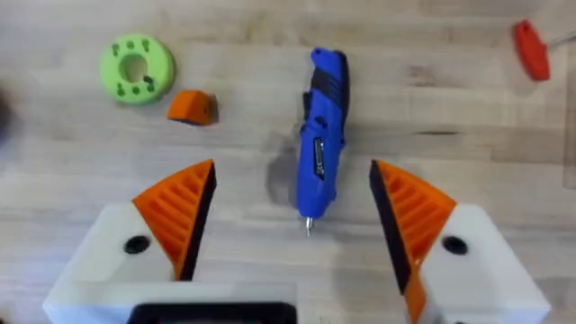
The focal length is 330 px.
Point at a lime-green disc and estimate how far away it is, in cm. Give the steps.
Position in the image: (135, 49)
Endpoints: (100, 69), (174, 69)
Apparent size = 174 - 100 = 74 px
Actual size ≈ 9.0 cm
Distance from the camera = focal length · actual size / apparent size = 330 · 9.0 / 74 = 40.1 cm
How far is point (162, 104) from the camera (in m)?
0.425
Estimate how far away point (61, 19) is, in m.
0.429
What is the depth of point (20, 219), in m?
0.432
